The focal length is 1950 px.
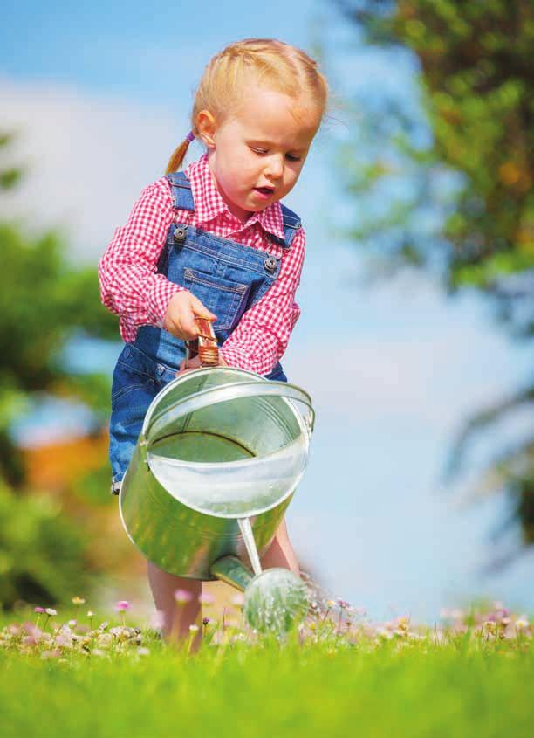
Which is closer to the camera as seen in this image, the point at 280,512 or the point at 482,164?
the point at 280,512

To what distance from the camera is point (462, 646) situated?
4.84 m

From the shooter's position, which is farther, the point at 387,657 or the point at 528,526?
the point at 528,526

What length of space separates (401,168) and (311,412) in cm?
1073

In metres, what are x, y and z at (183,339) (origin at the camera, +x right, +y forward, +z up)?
(-0.22, 5.15, 0.08)

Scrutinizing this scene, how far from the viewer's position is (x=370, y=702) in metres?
3.35

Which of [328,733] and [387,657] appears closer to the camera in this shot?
[328,733]

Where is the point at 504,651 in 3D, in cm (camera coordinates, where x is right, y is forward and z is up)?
(63, 514, -74)

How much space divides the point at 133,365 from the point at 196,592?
29.4 inches

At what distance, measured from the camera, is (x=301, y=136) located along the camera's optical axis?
18.9ft

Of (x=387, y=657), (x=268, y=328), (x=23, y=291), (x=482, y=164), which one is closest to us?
(x=387, y=657)

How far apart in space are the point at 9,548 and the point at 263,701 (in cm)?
1285

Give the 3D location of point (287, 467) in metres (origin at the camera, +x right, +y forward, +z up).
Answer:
(0.05, 4.77, -0.24)

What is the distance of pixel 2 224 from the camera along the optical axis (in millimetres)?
18953

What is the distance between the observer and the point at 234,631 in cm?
614

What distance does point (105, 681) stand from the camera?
4.05 metres

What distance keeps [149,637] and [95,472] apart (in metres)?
11.4

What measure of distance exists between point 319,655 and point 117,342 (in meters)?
14.4

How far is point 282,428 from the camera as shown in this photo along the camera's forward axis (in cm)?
513

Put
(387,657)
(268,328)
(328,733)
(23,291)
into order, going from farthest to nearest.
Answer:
(23,291) → (268,328) → (387,657) → (328,733)

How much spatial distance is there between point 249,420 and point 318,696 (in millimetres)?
1898

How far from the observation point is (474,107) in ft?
49.2

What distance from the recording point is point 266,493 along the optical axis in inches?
186
